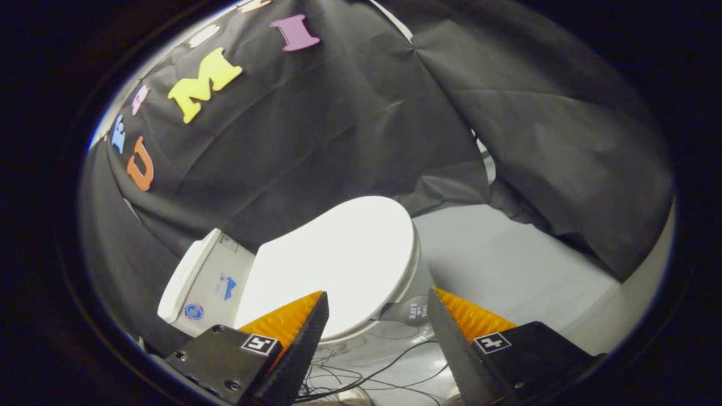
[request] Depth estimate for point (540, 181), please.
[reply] Around 36.9 cm.
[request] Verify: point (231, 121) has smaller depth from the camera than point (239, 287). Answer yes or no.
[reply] no
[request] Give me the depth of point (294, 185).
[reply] About 97.2 cm from the camera.
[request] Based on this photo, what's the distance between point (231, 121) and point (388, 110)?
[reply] Close to 73.1 cm.
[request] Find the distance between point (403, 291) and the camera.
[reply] 23.3 cm from the camera.
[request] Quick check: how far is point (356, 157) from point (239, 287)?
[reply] Looks like 77.9 cm.
